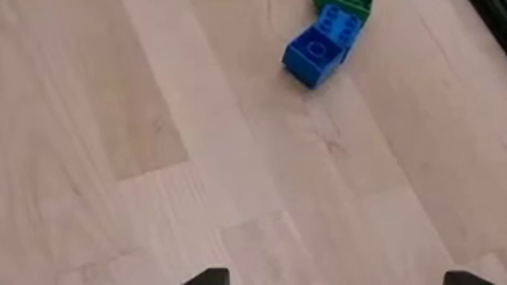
Operator: what sideways direction should the blue brick located at 340,24 move in to be centred in the image horizontally?
[A] right
[B] left
Robot: [B] left
Operator: Based on the photo, is the blue block located at 313,56 too wide to grip with fingers that open to 8.8 centimeters?
[A] Yes
[B] No
Robot: [B] No
